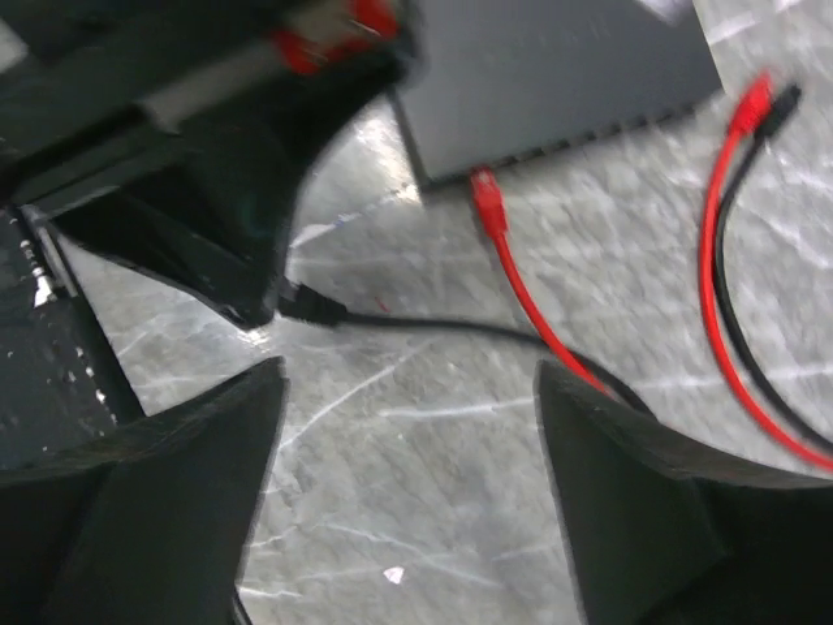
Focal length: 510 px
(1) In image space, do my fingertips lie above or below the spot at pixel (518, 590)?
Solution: above
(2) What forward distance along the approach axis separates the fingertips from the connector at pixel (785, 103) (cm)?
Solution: 18.2
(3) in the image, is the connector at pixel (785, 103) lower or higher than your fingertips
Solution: higher
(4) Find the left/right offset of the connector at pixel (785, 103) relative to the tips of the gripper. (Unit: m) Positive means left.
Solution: -0.198
